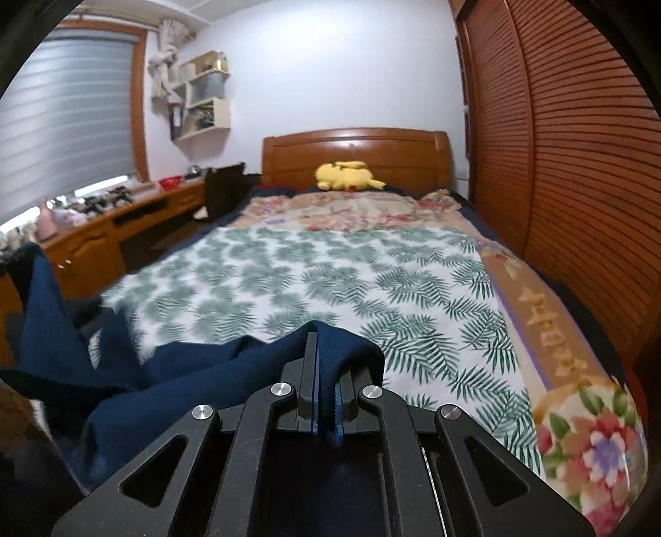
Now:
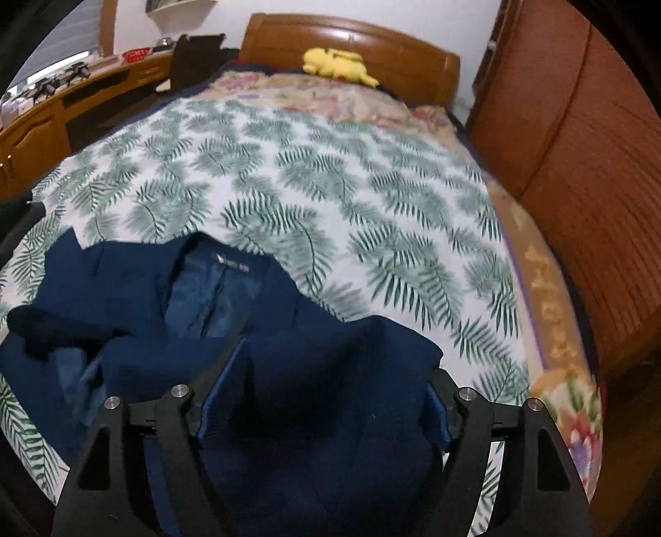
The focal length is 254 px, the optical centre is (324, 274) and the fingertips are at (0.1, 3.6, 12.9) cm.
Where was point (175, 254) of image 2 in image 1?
[231, 351]
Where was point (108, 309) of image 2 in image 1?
[184, 388]
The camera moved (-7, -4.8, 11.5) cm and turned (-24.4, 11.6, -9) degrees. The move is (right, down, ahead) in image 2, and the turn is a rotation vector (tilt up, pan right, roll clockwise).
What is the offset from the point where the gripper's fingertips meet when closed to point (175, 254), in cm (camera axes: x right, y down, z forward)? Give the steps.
Same point in image 1: (231, 351)
Lens distortion: too large to triangulate
Depth by eye: about 28.4 cm
Right of the camera: about -19.0 cm
Down from the camera: about -2.6 cm
Offset = (right, down, depth) - fingertips = (-19.0, -2.6, 28.4) - (0.1, 3.6, 12.9) = (-19.1, -6.2, 15.5) cm
Would closing now pinch that exact spot? no
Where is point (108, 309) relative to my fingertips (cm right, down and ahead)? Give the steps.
Same point in image 1: (184, 388)
Lens distortion: too large to triangulate
Depth by eye: about 21.7 cm
Right of the camera: about -25.3 cm
Down from the camera: about 4.1 cm
Offset = (right, down, depth) - fingertips = (-25.3, 4.1, 21.7) - (0.1, 3.6, 12.9) = (-25.4, 0.5, 8.8) cm
Would closing now pinch that exact spot? no
